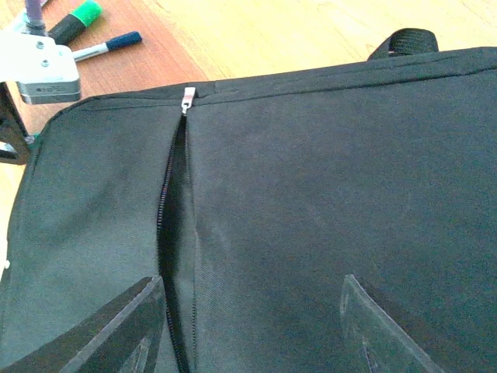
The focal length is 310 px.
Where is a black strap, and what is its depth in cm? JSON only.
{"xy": [404, 40], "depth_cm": 30.9}
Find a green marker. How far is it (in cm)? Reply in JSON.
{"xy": [78, 17], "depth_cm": 36.4}
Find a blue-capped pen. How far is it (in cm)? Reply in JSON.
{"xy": [109, 45], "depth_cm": 35.6}
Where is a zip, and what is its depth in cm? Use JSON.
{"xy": [187, 99], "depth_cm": 23.5}
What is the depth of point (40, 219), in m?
0.190
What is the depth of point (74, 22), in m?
0.362
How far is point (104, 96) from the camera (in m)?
0.244
